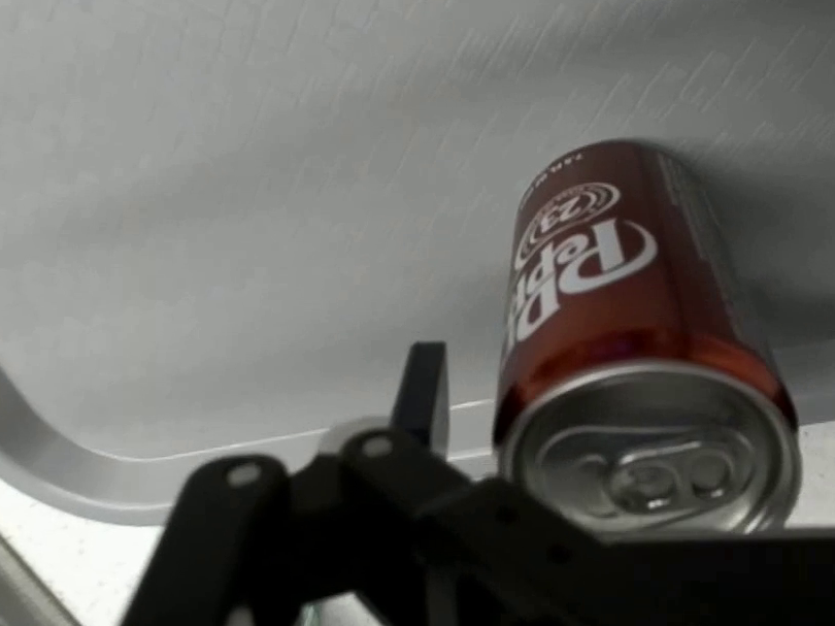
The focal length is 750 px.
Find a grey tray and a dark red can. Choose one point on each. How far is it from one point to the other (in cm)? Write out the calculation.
Grey tray: at (206, 125), depth ≈ 21.5 cm
Dark red can: at (646, 414), depth ≈ 13.0 cm
Offset in the image plane ≈ 12.9 cm
Depth offset = 21.5 - 13.0 = 8.5 cm
Distance = √(offset in the image plane² + depth offset²) = √(12.9² + 8.5²) = 15.4 cm
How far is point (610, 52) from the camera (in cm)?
19.7
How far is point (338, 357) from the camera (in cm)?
25.6
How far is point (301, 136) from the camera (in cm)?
21.5
